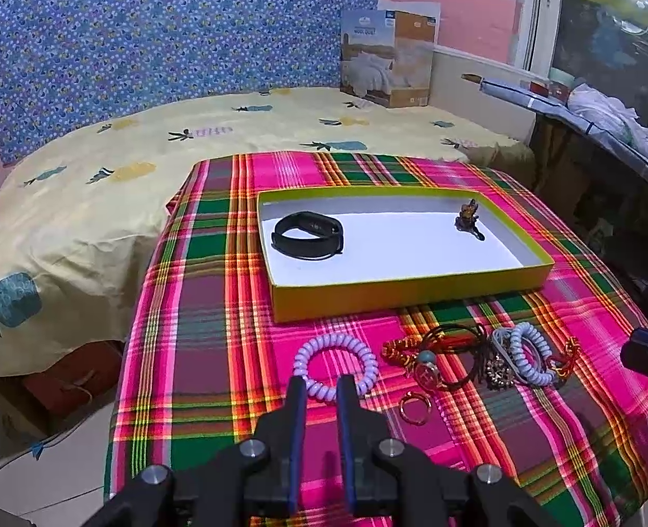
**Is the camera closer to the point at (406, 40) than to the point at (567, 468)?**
No.

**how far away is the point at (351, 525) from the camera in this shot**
Maybe 4.7 inches.

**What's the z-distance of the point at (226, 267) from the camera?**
Roughly 10.5 inches from the viewpoint.

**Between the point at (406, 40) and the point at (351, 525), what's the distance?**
Roughly 65.3 inches in a straight line.

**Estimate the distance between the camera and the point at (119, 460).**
Its depth is about 5.0 inches.

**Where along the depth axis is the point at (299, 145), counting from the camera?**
Approximately 30.9 inches.

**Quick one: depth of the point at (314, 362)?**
Its depth is about 7.9 inches.

